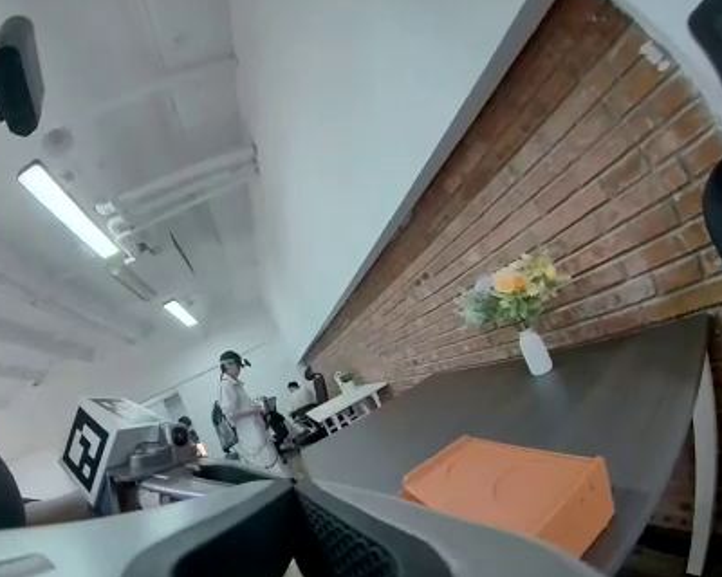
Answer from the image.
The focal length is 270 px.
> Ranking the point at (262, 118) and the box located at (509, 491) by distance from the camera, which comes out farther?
the point at (262, 118)
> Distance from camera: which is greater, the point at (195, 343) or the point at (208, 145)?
the point at (195, 343)
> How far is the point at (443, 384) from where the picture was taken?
108 cm
